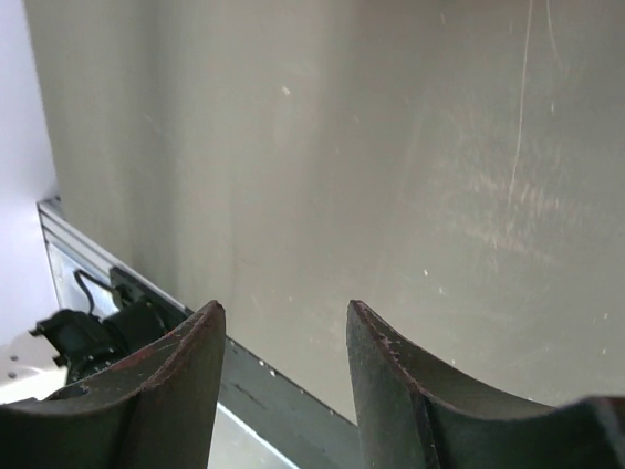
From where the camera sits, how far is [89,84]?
1.581 feet

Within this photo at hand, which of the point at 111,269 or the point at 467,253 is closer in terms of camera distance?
the point at 467,253

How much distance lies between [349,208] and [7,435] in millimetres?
303

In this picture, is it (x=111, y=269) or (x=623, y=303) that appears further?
(x=111, y=269)

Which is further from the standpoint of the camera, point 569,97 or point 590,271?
point 590,271

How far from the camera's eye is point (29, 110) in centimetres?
61.7

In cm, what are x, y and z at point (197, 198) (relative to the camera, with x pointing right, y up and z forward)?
(-11.7, 3.6, 43.9)

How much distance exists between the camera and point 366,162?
31.0 cm

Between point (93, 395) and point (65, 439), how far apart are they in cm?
2.7

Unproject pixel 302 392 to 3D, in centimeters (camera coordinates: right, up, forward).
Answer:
(-1.1, -16.4, 44.5)

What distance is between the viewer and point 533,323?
0.914 feet

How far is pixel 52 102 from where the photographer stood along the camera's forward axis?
1.785 feet

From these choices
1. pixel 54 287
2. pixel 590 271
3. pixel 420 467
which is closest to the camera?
pixel 420 467

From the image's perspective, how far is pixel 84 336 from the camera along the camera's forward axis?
464 mm

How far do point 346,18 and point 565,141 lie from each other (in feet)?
0.498

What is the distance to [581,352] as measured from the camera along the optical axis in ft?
0.877

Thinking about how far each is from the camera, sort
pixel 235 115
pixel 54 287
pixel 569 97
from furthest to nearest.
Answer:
pixel 54 287, pixel 235 115, pixel 569 97

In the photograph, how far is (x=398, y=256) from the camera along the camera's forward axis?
12.65 inches

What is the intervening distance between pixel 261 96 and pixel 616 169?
0.794ft

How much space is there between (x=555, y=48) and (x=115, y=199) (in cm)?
48.7

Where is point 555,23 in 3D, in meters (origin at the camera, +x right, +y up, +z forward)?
(0.121, 0.105, 0.221)

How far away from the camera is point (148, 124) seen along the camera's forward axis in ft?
1.453

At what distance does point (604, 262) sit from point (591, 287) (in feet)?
0.054
